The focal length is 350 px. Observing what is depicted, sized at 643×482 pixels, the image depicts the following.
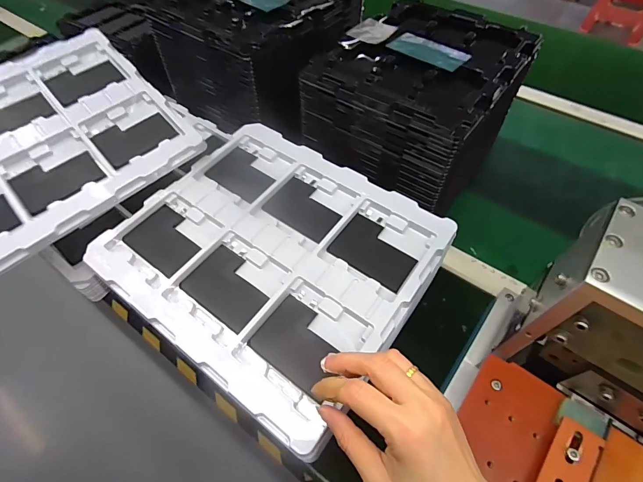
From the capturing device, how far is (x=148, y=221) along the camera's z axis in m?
0.415

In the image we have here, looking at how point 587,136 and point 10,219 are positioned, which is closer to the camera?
point 10,219

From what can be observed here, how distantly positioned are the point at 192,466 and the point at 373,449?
2.340ft

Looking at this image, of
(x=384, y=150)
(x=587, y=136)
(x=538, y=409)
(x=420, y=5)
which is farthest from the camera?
(x=587, y=136)

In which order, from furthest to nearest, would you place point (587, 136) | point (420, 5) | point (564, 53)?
point (564, 53) > point (587, 136) > point (420, 5)

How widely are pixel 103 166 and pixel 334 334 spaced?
0.340m

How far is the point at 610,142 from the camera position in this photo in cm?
61.6

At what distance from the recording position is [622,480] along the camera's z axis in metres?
0.252

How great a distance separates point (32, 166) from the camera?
417mm

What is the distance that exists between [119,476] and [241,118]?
0.708 metres

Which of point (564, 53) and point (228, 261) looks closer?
point (228, 261)

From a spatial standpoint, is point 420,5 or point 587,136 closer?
point 420,5

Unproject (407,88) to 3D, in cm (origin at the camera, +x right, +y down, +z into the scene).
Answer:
(10.3, -18.3, 42.1)

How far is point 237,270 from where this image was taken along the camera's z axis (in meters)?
0.377

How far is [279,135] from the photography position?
1.587 ft

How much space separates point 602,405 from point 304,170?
1.230 ft

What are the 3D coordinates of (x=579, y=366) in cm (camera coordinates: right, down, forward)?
(20.1, 9.7, 27.3)

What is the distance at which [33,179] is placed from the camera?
412 millimetres

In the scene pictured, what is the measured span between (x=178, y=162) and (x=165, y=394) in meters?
0.560

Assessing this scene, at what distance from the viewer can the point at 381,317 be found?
334mm

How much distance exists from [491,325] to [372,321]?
0.457 feet

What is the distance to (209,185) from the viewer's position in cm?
44.2

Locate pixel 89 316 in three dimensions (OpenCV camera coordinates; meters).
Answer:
(-0.424, 0.138, 0.642)
